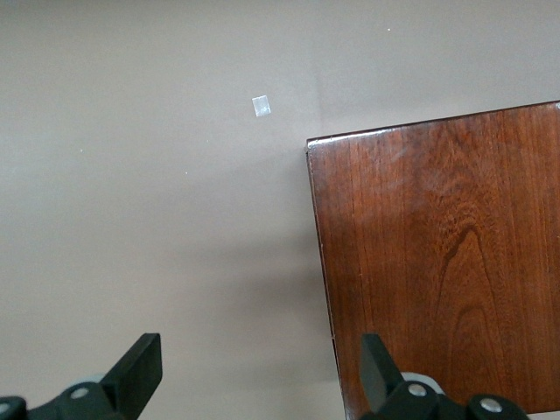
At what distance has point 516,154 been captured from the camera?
1.128 ft

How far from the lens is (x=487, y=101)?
533 millimetres

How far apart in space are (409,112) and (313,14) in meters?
0.216

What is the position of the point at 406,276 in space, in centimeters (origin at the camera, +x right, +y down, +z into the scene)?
(13.4, 6.7, 36.6)

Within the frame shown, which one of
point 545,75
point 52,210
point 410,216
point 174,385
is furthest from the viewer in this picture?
point 174,385

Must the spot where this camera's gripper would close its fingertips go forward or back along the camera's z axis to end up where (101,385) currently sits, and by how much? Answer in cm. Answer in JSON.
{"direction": "back", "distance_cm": 5.1}

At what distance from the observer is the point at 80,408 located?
0.097 m

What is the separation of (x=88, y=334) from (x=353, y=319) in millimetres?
512

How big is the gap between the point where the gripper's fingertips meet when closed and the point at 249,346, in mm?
484

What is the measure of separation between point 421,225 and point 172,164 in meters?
0.404

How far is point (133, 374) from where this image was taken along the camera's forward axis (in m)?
0.123

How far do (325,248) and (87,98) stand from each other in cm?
47.6

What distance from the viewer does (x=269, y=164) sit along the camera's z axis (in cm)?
56.3

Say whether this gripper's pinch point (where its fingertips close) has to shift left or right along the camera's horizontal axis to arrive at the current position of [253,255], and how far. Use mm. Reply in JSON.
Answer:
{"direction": "left", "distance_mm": 40}

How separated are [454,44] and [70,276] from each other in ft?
2.483

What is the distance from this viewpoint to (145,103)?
1.824 ft

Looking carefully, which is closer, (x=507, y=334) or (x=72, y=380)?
(x=507, y=334)

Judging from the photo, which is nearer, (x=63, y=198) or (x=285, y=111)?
(x=285, y=111)

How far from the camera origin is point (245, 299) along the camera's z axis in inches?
23.58

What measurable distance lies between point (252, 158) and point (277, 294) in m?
0.238

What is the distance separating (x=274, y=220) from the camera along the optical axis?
576 millimetres

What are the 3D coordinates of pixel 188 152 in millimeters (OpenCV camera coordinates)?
(-157, -102, 565)

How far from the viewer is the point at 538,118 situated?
1.109 ft

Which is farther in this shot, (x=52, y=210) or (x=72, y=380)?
(x=72, y=380)

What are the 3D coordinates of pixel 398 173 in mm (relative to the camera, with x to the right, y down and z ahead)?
(120, -42, 351)

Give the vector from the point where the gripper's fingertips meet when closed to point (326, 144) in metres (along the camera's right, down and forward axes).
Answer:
(0.056, -0.133, 0.185)

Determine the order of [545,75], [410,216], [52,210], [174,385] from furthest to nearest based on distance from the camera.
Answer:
1. [174,385]
2. [52,210]
3. [545,75]
4. [410,216]
